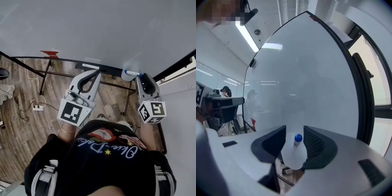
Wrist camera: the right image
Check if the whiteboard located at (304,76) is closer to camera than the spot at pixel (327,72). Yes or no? no
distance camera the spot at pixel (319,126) 14.4 centimetres from the camera.
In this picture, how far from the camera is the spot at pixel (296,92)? Approximately 19.5 centimetres.
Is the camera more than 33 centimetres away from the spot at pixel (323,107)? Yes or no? no
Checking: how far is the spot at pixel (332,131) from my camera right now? Roughly 12.2 centimetres from the viewpoint.
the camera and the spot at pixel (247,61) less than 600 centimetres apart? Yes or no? yes
